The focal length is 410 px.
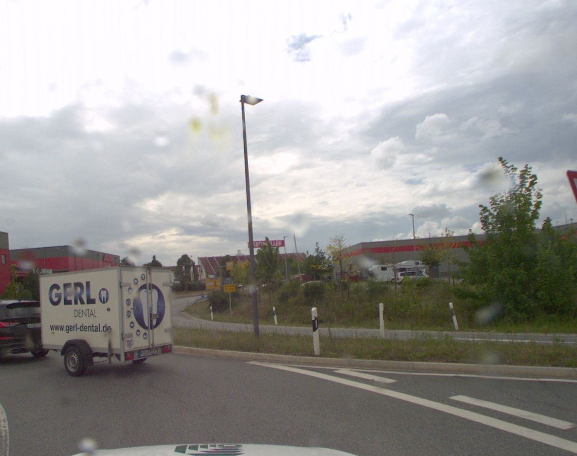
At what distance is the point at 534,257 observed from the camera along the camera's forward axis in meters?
19.5

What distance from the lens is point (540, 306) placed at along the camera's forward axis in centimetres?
1812

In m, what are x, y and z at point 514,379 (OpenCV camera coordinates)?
(3.21, 2.24, 6.65)

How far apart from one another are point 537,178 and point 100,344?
2092 cm

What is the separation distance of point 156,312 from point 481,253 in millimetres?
16752

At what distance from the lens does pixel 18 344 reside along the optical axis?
840 centimetres

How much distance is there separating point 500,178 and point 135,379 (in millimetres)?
20017

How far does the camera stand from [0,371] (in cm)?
791

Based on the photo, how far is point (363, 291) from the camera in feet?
88.1

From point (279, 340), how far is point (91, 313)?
18.9 feet

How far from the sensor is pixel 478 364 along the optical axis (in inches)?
294

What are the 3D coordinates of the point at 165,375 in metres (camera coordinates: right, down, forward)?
(-2.31, 2.71, 7.20)

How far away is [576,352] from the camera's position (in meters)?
8.24

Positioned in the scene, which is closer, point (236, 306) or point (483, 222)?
point (483, 222)

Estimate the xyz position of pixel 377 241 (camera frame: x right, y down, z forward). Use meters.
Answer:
(14.73, 2.75, 78.74)

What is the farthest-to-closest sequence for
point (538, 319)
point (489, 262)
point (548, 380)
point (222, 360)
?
point (489, 262) → point (538, 319) → point (222, 360) → point (548, 380)

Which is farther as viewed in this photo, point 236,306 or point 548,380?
point 236,306

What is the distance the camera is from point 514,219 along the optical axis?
21286 millimetres

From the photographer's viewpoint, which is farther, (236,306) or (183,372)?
(236,306)

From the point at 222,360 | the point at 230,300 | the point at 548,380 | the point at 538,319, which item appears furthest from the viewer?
the point at 230,300

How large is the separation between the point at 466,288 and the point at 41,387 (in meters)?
19.0

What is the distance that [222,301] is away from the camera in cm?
4258

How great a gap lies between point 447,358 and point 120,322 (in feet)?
19.6
